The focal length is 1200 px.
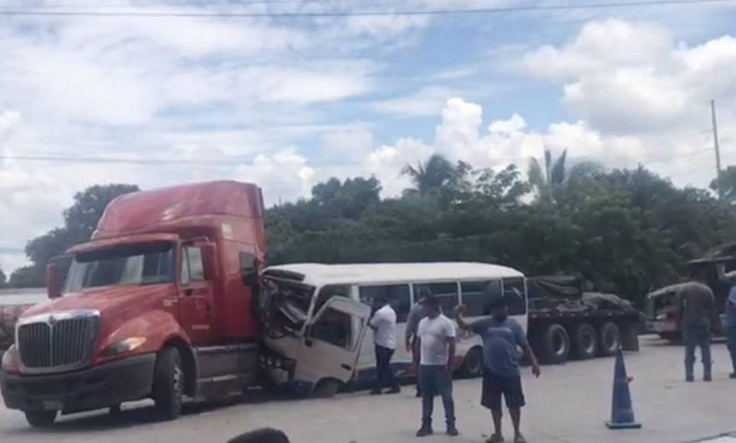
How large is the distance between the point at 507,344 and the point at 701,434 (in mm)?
2640

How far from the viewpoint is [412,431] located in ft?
49.4

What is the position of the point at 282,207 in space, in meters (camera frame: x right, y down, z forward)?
(-3.57, -0.59, 50.12)

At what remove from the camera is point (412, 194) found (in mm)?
45750

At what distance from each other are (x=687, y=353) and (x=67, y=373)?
395 inches

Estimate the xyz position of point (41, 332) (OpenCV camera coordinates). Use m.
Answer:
(-4.56, 1.55, 16.80)

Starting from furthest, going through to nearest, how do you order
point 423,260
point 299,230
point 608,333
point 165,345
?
1. point 299,230
2. point 423,260
3. point 608,333
4. point 165,345

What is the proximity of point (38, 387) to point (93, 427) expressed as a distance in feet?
3.59

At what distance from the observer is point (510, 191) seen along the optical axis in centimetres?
4000

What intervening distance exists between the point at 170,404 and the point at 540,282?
1442 cm

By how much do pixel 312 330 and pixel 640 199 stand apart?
37.5 metres

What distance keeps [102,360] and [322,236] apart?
1985 centimetres

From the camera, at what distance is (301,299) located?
20422 millimetres

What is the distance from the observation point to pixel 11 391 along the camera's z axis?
55.7ft

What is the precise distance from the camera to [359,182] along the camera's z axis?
5203 cm

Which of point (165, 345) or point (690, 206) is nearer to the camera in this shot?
point (165, 345)

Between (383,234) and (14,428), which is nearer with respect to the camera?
(14,428)

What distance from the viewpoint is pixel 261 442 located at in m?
3.92

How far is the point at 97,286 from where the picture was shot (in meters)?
18.4

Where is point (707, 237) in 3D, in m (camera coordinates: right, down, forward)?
(14.48, 0.67, 51.31)

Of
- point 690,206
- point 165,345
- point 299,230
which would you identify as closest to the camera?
point 165,345

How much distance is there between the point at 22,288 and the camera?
4975 cm
